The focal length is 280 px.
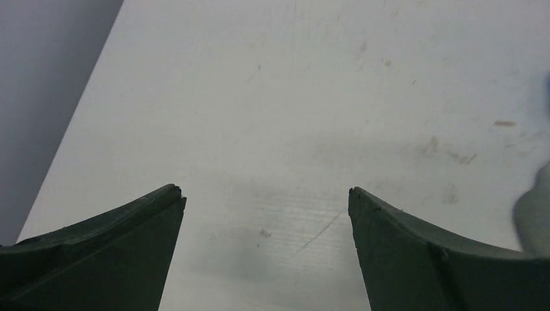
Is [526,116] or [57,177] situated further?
[57,177]

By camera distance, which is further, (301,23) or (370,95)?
(301,23)

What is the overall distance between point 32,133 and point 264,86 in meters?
0.244

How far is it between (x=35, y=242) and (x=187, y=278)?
155 millimetres

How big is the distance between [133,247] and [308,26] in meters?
0.253

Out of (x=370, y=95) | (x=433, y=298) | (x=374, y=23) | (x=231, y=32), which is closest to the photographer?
(x=433, y=298)

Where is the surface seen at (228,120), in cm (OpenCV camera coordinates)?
(-4.0, -3.5, 25.3)

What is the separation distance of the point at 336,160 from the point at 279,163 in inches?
1.78

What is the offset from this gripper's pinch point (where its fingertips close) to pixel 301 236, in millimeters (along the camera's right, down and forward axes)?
(25, 40, 55)

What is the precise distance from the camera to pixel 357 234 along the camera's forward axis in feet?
0.430

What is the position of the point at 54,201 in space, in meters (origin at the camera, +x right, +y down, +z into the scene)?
(-0.206, 0.040, 0.261)

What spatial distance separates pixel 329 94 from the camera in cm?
24.2

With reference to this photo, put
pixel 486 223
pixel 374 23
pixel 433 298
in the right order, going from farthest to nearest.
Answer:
pixel 374 23 > pixel 486 223 > pixel 433 298

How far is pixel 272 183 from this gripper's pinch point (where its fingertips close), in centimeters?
7.4

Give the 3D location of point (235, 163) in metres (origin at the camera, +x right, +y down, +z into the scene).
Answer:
(-0.032, 0.004, 0.236)

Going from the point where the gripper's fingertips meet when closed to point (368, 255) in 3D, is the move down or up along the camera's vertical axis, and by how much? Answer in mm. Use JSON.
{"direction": "down", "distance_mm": 23}

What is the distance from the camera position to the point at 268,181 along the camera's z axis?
0.225 meters

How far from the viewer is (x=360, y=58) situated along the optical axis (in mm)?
249

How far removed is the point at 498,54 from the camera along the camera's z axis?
0.737ft

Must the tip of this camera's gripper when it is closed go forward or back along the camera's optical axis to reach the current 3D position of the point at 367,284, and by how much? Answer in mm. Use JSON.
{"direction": "back", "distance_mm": 32}

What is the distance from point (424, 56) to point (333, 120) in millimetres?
97

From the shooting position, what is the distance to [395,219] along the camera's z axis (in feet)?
0.309

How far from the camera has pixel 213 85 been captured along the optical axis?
0.271 meters

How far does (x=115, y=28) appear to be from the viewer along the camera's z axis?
0.332 meters

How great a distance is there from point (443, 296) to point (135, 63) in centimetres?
33.5

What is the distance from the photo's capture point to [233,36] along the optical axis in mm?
289

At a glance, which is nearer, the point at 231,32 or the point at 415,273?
the point at 415,273
